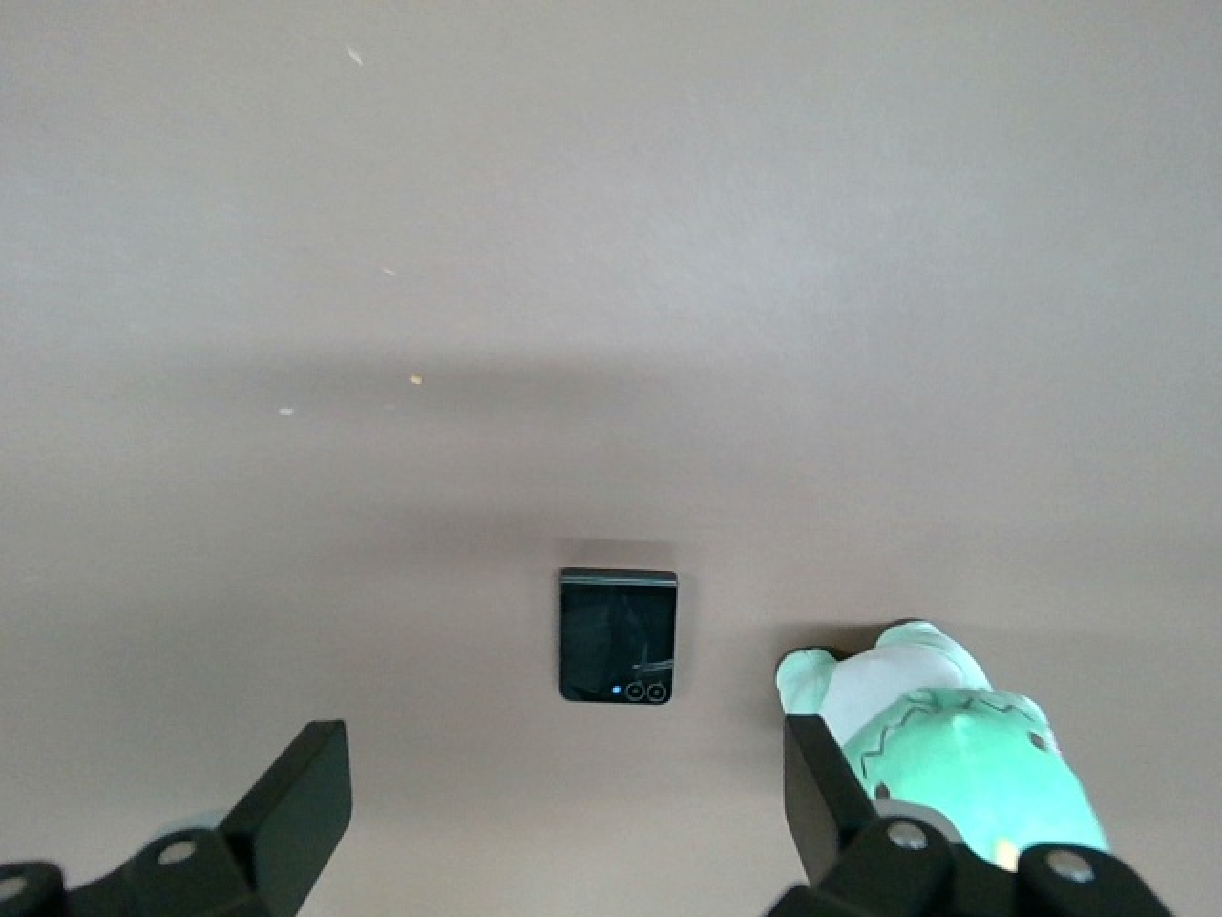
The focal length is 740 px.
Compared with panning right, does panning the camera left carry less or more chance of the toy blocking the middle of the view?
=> Less
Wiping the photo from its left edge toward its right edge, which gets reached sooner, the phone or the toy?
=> The phone
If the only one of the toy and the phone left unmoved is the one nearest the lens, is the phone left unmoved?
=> No
